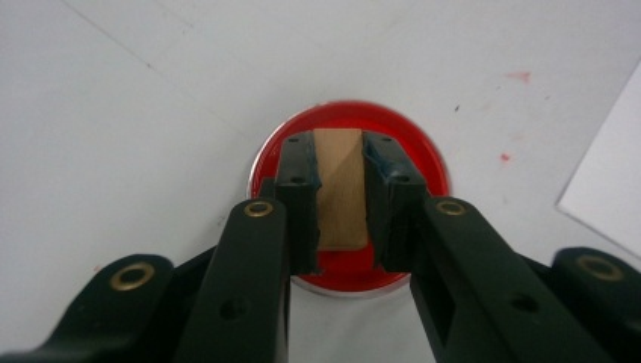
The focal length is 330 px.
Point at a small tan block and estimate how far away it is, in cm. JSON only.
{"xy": [339, 185], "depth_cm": 10.3}
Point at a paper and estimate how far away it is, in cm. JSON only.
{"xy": [610, 188], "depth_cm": 13.7}
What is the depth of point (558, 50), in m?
0.157
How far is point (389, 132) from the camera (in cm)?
13.4
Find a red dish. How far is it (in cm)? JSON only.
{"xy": [411, 142], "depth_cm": 13.1}
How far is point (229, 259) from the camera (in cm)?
6.2
